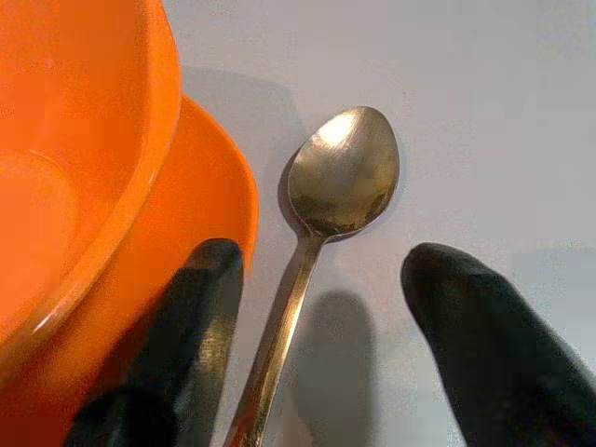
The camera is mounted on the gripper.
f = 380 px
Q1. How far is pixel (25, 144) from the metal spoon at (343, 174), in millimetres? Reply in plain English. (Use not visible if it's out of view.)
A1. I'd say 124mm.

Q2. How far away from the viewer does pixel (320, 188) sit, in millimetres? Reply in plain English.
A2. About 143mm.

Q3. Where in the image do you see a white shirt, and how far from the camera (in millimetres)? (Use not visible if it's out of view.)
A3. not visible

